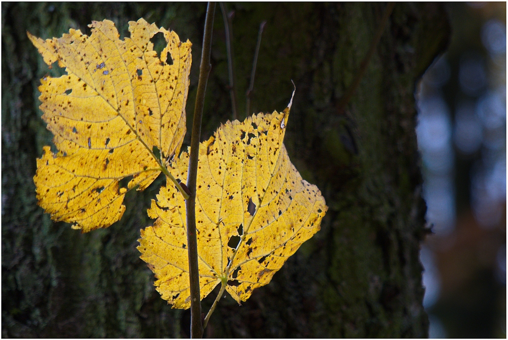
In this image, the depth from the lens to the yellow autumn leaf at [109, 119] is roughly 18.7 cm.
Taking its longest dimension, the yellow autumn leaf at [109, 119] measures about 8.9 cm.
